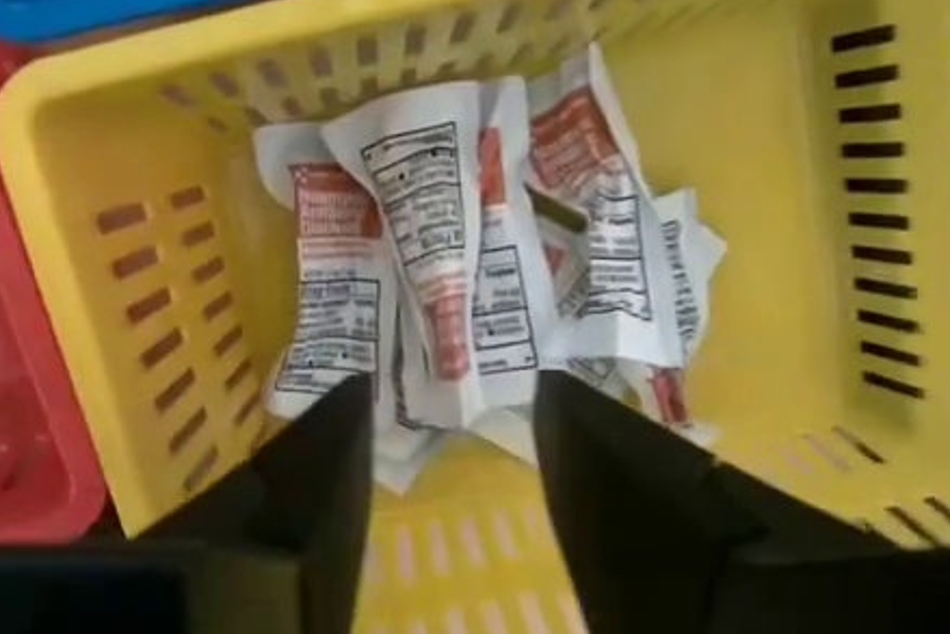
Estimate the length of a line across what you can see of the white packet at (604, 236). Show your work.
Real size: about 5.5 cm
Edges: (560, 65), (636, 358)
Size in pixels = sqrt((636 - 560)^2 + (358 - 65)^2) = 303 px
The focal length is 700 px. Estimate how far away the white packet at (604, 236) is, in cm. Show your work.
Depth = focal length * real size / size in pixels = 700 * 5.5 / 303 = 12.7 cm
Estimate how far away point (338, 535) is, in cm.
7.2
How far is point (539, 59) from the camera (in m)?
0.13
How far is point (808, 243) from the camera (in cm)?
14.7
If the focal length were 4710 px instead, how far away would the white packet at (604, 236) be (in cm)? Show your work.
Depth = focal length * real size / size in pixels = 4710 * 5.5 / 303 = 85.5 cm
